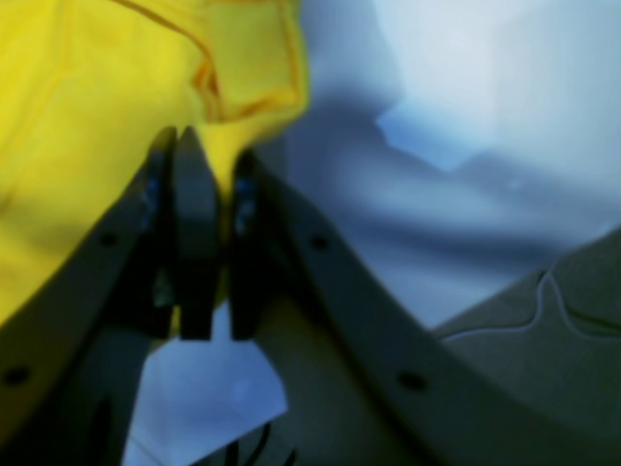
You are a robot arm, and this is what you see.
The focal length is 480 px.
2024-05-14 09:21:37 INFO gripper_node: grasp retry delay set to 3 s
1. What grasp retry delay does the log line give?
3 s
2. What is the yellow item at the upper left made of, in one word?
Fabric
3. How far off is the surface at column 96, row 30 from whoever took this picture? Tell me briefly.
Close to 120 millimetres.
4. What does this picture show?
A dark gripper closes on a piece of yellow fabric above a pale surface, with a dark grey area at the lower right.
5. Which of the surface at column 185, row 198 and the surface at column 351, row 72 is at the greater distance from the camera? Tell me briefly.
It would be the surface at column 351, row 72.
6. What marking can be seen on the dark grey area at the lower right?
Thin, pale curved lines
7. how far away is the point near column 527, row 65 from the camera in this shot
Tell me briefly.
128 millimetres.
